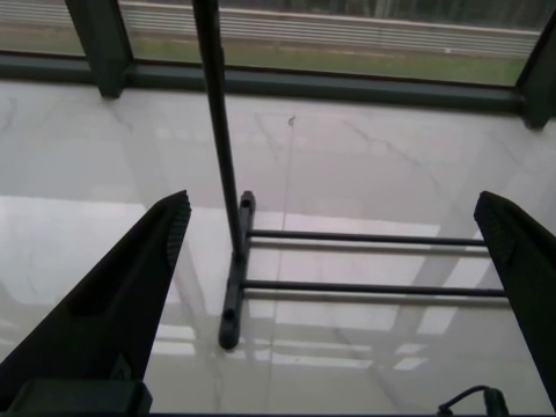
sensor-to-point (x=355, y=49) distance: 51.5 inches
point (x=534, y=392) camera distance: 27.9 inches
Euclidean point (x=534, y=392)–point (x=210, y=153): 39.3 inches
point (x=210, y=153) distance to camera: 45.8 inches
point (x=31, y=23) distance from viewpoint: 52.9 inches
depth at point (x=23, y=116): 50.3 inches
